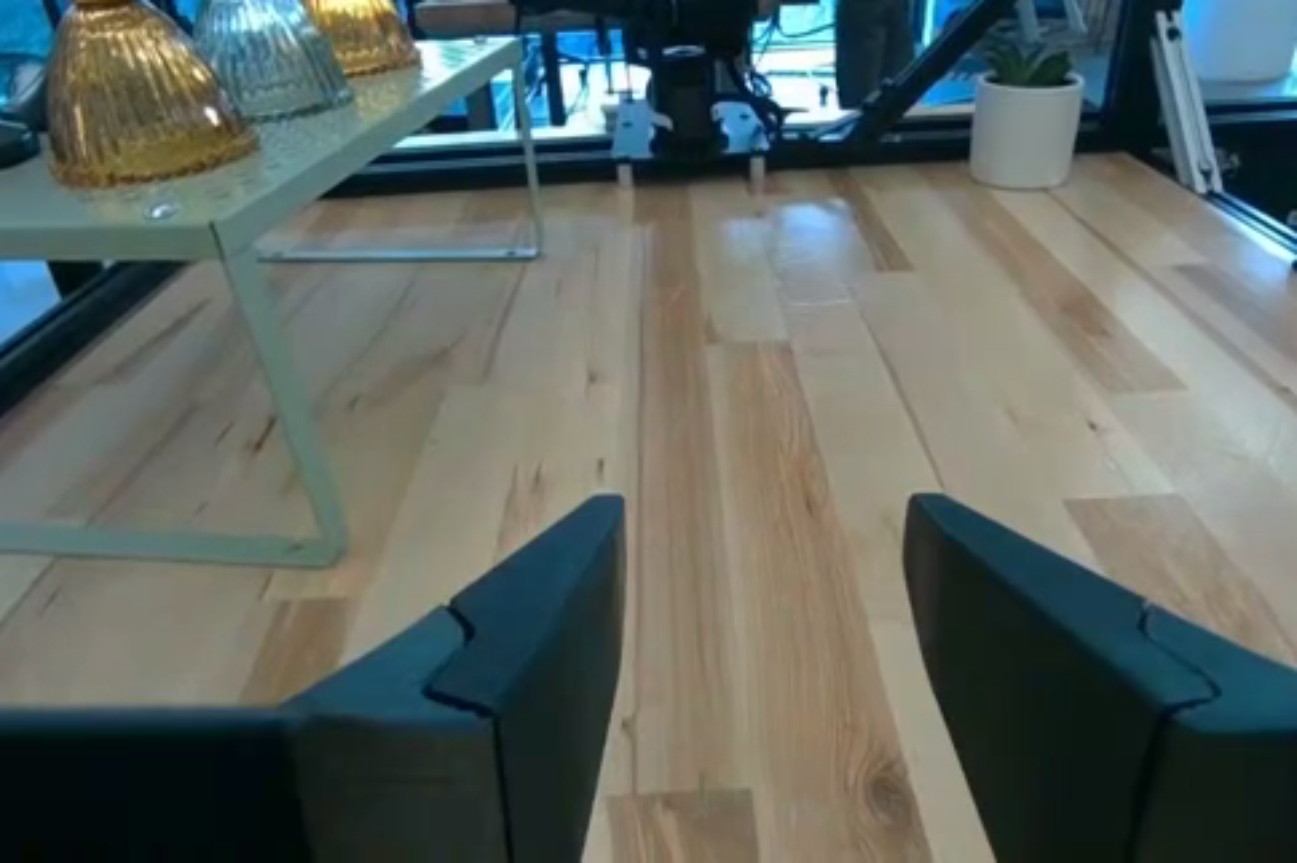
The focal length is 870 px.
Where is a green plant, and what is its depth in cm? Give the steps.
Location: (1035, 68)
Edges: (990, 64), (1070, 64)
Size in the image = 1070 - 990 = 80 px
Real size ≈ 5.8 cm
Distance from the camera = focal length · real size / size in the image = 870 · 5.8 / 80 = 63.1 cm
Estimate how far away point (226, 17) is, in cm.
36.2
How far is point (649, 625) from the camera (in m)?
0.30
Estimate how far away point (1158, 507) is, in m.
0.34
